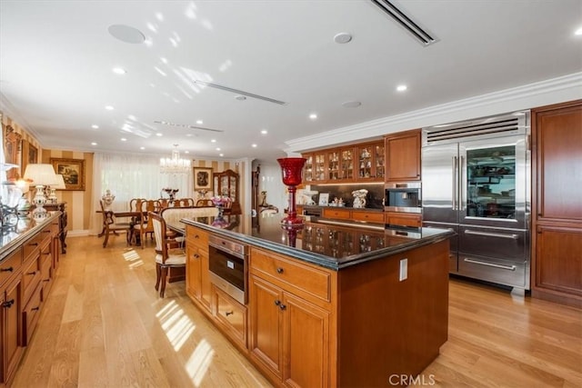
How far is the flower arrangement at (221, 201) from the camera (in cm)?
305.9
